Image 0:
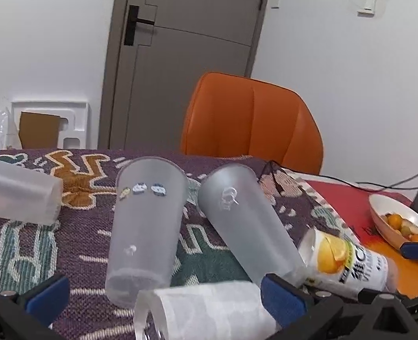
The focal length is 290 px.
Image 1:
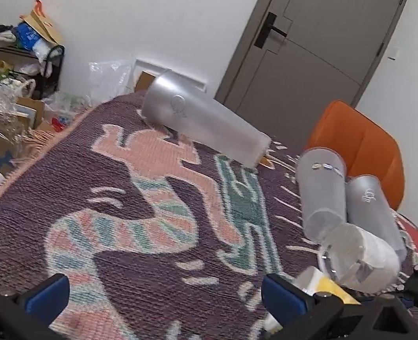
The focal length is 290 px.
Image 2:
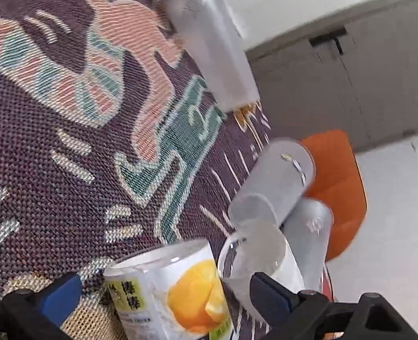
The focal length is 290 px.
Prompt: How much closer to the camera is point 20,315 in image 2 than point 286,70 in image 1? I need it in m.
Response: 1.635

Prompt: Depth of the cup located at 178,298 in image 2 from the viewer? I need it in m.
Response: 0.125

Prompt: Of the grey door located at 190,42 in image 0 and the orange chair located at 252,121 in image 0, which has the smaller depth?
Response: orange chair

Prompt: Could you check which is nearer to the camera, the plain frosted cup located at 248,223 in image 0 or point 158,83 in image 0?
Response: plain frosted cup located at 248,223 in image 0

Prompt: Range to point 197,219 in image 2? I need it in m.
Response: 0.257

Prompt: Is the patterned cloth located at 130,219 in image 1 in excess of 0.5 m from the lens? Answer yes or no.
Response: No.

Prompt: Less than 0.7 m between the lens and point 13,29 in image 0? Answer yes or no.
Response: No.

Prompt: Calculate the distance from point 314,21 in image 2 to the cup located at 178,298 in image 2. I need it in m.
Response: 1.692

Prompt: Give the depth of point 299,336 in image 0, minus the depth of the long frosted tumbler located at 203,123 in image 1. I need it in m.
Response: -0.347

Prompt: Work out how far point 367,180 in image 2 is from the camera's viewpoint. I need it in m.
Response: 1.547

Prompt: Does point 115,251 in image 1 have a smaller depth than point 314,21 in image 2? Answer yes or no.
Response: Yes.

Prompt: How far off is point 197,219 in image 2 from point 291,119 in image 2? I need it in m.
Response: 1.667

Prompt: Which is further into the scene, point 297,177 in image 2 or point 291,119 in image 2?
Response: point 291,119 in image 2

